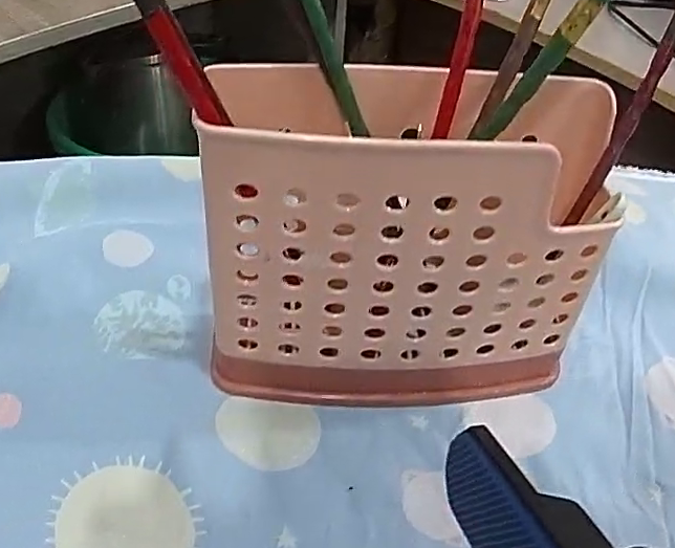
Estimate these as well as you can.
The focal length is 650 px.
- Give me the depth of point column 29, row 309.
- 13.0 inches
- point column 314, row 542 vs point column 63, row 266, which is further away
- point column 63, row 266
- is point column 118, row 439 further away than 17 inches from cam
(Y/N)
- N
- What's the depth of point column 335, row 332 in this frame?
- 11.5 inches
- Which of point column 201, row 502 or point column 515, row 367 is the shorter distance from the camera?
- point column 201, row 502
